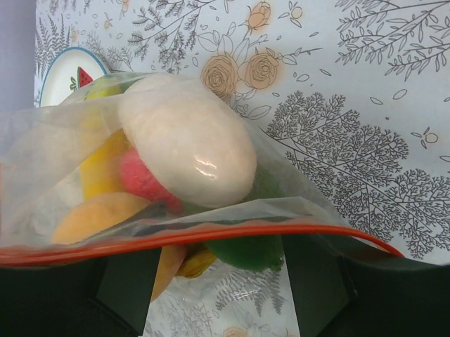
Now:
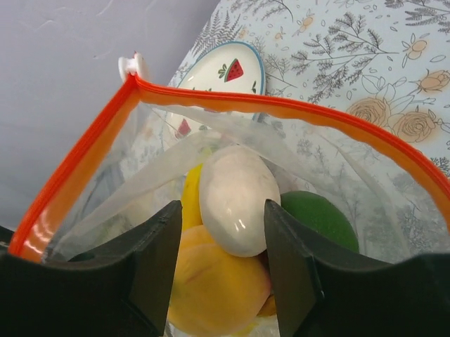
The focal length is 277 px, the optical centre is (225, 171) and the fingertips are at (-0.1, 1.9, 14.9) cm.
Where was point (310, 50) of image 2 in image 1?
[141, 28]
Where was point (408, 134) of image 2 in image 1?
[259, 80]
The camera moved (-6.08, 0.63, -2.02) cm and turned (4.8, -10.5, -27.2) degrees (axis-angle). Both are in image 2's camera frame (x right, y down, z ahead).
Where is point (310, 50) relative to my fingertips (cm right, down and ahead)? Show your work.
Match in image 1: (141, 28)
Lens distortion: small
Corrected for the turn = (141, 28) rotated by (-4.8, 10.5, 27.2) degrees = (259, 48)
Disparity in x = 259 - 310 = -51 px
Pixels from centre = 259 - 225 = 34 px
Depth = (focal length * move right - pixels from centre * move ahead) / disparity = (277 * (-6.08) - 34 * (-2.02)) / (-51) = (-1684.16 - (-68.68)) / (-51) = -1615.48 / (-51) = 31.7 cm
Right of the camera: about 9.8 cm
Down from the camera: about -14.0 cm
From the fingertips = (right, down, depth) - fingertips = (9.8, -14.0, 31.7) - (-0.1, 1.9, 14.9) = (9.9, -15.9, 16.8) cm
Between the fingers? no
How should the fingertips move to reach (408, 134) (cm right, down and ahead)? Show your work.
Match in image 1: (259, 80)
Lens distortion: small
Corrected for the turn = (259, 80) rotated by (-4.8, 10.5, 27.2) degrees = (344, 138)
Disparity in x = 344 - 408 = -64 px
Pixels from centre = 344 - 225 = 119 px
Depth = (focal length * move right - pixels from centre * move ahead) / disparity = (277 * (-6.08) - 119 * (-2.02)) / (-64) = (-1684.16 - (-240.38)) / (-64) = -1443.78 / (-64) = 22.6 cm
Right of the camera: about 15.2 cm
Down from the camera: about -3.1 cm
From the fingertips = (right, down, depth) - fingertips = (15.2, -3.1, 22.6) - (-0.1, 1.9, 14.9) = (15.3, -5.0, 7.7) cm
Between the fingers? no
